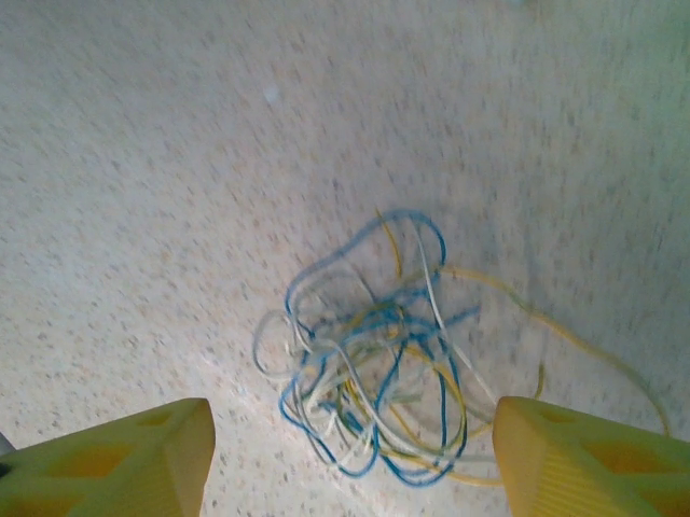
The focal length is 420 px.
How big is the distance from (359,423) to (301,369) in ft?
0.136

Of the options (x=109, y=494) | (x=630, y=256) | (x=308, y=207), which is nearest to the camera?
(x=109, y=494)

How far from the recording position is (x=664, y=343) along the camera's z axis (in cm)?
18.6

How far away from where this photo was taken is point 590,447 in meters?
0.070

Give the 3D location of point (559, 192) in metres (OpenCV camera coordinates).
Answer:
(0.104, -0.035, 0.205)

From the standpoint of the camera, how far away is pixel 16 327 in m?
0.285

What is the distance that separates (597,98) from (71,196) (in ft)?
1.062

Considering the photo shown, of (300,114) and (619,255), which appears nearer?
(619,255)

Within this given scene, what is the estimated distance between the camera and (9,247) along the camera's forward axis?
11.63 inches

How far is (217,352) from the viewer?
0.797ft

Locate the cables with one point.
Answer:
[367,378]

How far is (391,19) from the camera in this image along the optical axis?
0.239 metres

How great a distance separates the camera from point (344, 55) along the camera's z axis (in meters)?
0.244

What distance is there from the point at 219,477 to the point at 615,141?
270mm

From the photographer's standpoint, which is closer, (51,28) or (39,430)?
(39,430)

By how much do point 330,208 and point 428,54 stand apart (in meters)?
0.100

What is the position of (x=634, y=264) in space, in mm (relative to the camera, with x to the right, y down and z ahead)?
(133, 1, 193)

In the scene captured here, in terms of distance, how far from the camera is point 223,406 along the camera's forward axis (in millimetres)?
238
